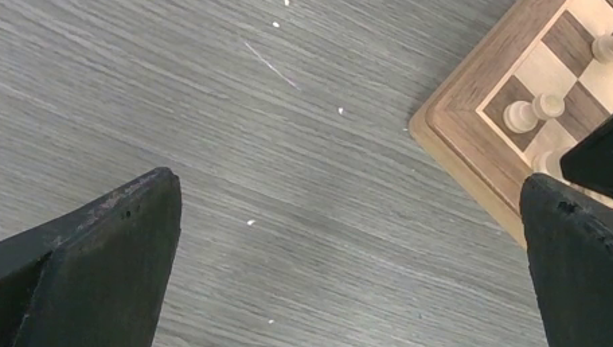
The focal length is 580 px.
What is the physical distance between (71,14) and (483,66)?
20.4cm

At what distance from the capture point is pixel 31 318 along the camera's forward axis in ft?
0.29

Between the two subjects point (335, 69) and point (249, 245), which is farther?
point (335, 69)

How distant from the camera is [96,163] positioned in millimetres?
267

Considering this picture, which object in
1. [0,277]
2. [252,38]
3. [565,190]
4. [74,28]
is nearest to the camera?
[0,277]

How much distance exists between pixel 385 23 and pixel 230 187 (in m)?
0.12

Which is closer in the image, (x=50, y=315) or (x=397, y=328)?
(x=50, y=315)

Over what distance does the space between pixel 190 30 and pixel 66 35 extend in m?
0.06

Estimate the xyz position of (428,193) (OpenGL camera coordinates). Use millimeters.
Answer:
(64, -10, -303)

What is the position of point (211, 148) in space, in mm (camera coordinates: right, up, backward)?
(-44, 12, -281)

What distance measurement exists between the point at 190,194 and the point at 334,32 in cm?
11.3

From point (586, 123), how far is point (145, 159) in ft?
0.76

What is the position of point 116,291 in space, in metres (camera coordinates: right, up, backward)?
(-0.036, -0.022, -0.116)

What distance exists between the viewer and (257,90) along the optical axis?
0.29 m

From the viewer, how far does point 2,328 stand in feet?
0.27

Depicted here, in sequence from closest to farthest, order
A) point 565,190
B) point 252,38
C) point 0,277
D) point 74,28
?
point 0,277
point 565,190
point 74,28
point 252,38

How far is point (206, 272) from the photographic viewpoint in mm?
270

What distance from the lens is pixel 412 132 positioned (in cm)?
30.4

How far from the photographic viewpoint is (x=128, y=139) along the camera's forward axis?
272 mm

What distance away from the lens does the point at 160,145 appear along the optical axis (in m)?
0.28

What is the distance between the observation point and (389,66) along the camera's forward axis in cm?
31.1

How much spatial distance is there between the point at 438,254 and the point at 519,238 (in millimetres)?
46

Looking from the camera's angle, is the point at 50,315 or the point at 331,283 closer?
the point at 50,315
